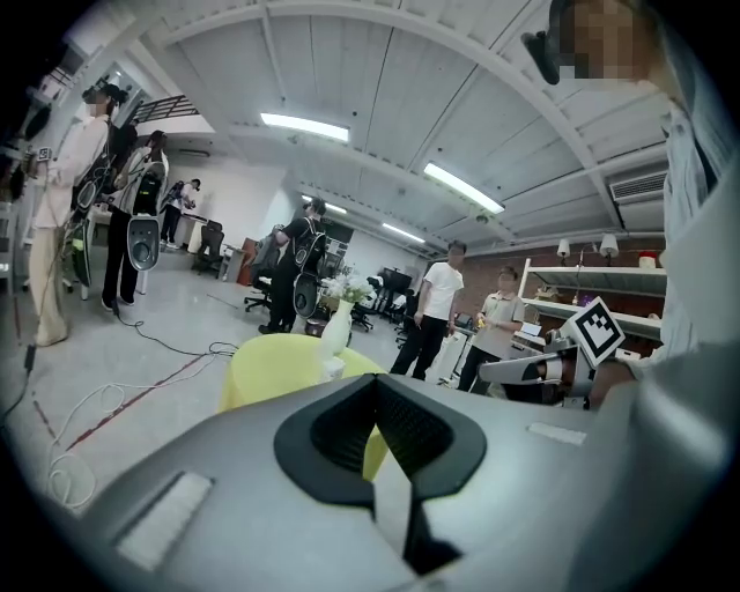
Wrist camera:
<question>does point column 391, row 409 sit further than 0.053 meters away from the lens
[A] Yes
[B] No</question>
<answer>[A]</answer>
<question>What's the camera depth reading for point column 234, row 230?
[A] 2.1 meters
[B] 1.4 meters
[C] 3.2 meters
[D] 5.0 meters</question>
<answer>[A]</answer>
<question>Say the depth of point column 443, row 223.
[A] 5.2 meters
[B] 1.3 meters
[C] 2.6 meters</question>
<answer>[C]</answer>
